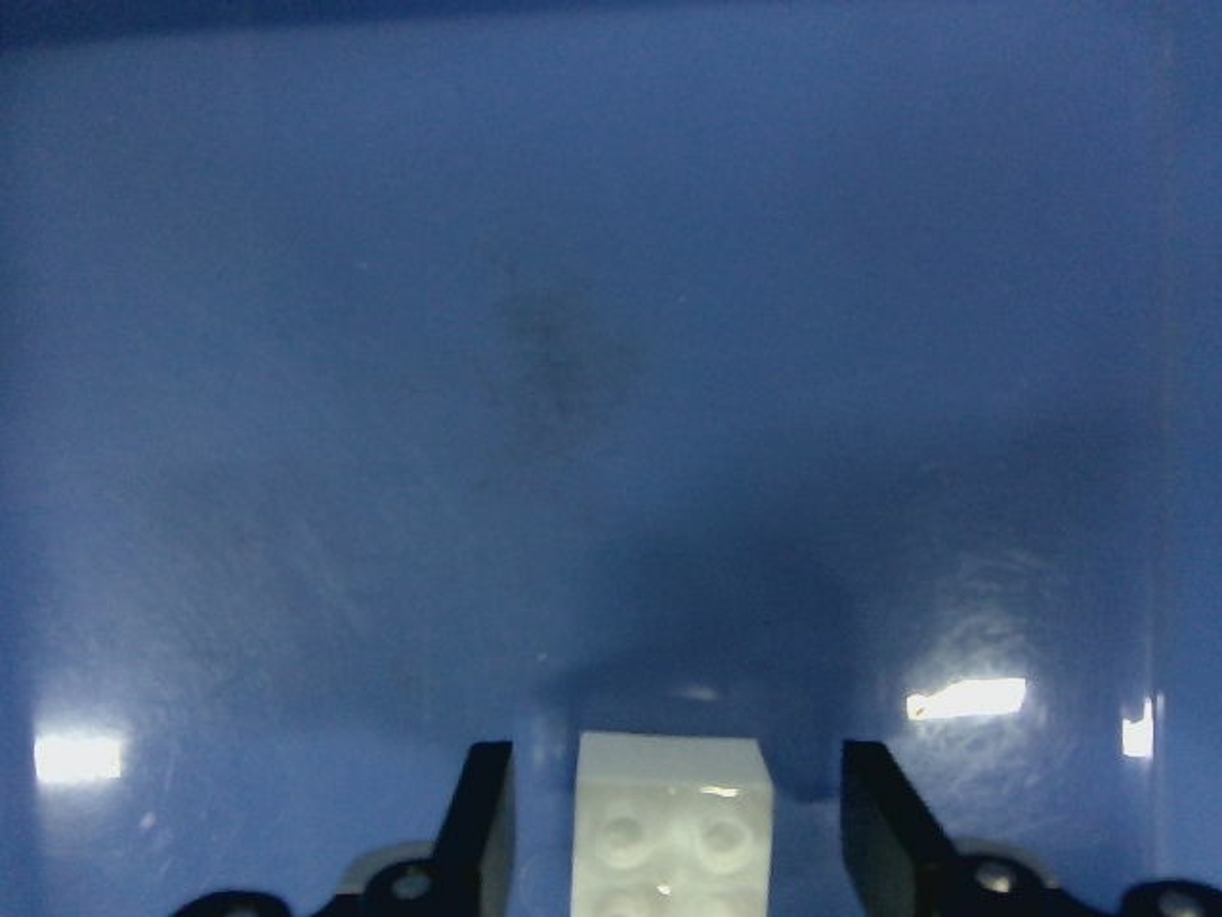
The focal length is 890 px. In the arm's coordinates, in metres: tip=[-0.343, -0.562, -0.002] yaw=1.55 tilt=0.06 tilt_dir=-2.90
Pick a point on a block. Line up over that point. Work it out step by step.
Block: at (673, 826)
Going straight down, the gripper lands at: (684, 779)
Error right in the picture ≈ -0.002 m
Error up in the picture ≈ -0.001 m
Picture right, in the arm's axes = (cos(yaw), sin(yaw)) = (cos(1.55), sin(1.55)) = (0.021, 1.000)
Picture up, in the arm's axes = (-sin(yaw), cos(yaw)) = (-1.000, 0.021)
Move = error right · picture right + error up · picture up = -0.002 · (0.021, 1.000) + (-0.001) · (-1.000, 0.021) = (0.001, -0.002) m
Goal = tip + move = (-0.343, -0.562) + (0.001, -0.002) = (-0.342, -0.564) m
Distance to move = √(0.001² + (-0.002)²) = 0.002 m
Lined up to begin with (within 0.02 m)? 0.002 < 0.02, so yes
